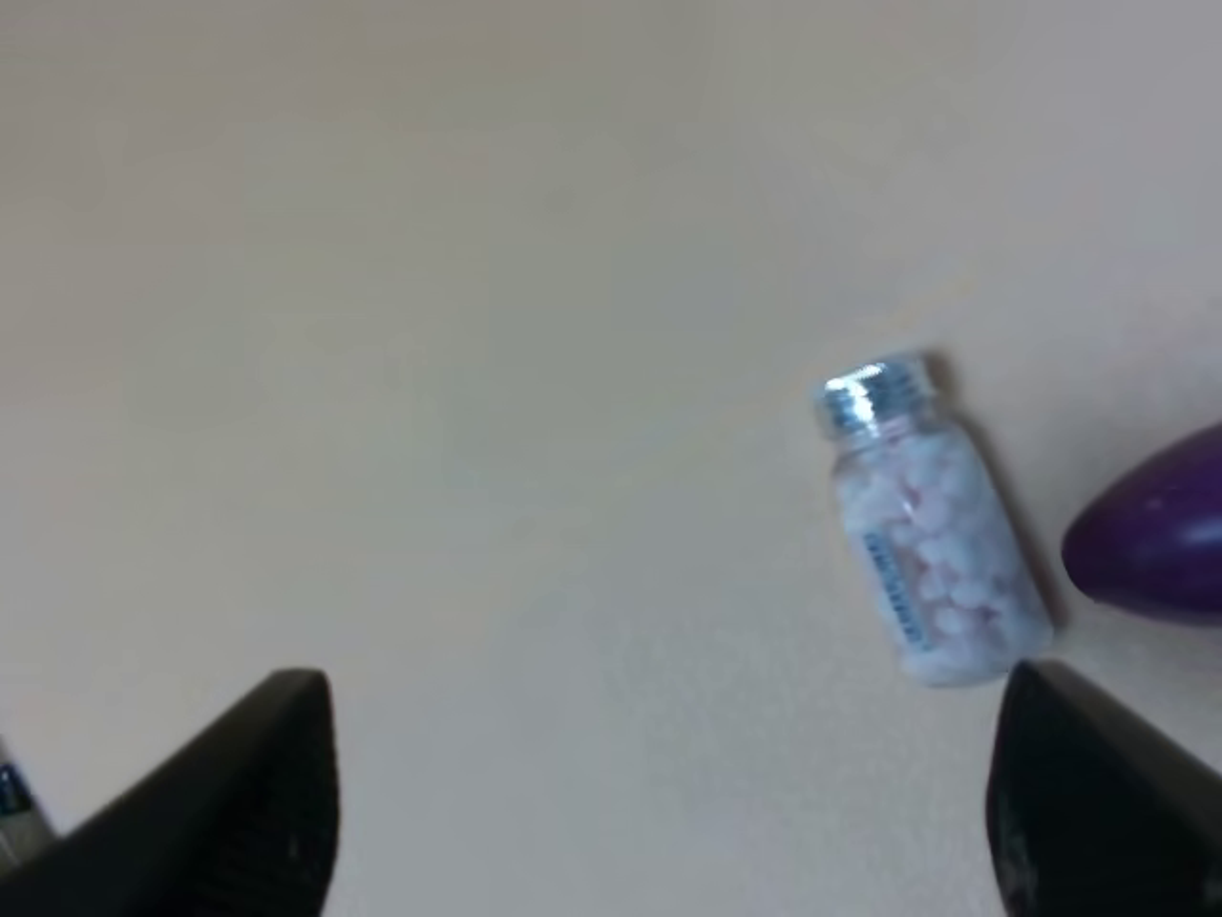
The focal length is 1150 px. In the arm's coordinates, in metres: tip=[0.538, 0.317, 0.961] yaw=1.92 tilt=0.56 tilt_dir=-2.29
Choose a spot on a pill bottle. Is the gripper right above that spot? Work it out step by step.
Pill bottle: pixel (921, 522)
Spot straight below the gripper: (841, 630)
Gap right in the image ~ 0.023 m
Gap up in the image ~ 0.029 m
Image right, in the arm's axes = (cos(yaw), sin(yaw)) = (cos(1.92), sin(1.92)) = (-0.342, 0.940)
Image up, in the arm's axes = (-sin(yaw), cos(yaw)) = (-0.940, -0.342)
Move = gap right * image right + gap up * image up = 0.023 * (-0.342, 0.940) + 0.029 * (-0.940, -0.342) = (-0.035, 0.012) m
Goal = tip + move = (0.538, 0.317) + (-0.035, 0.012) = (0.503, 0.329) m
Distance to move = sqrt((-0.035)**2 + 0.012**2) = 0.037 m
Lined up (within 0.02 m)? 0.037 >= 0.02, so no
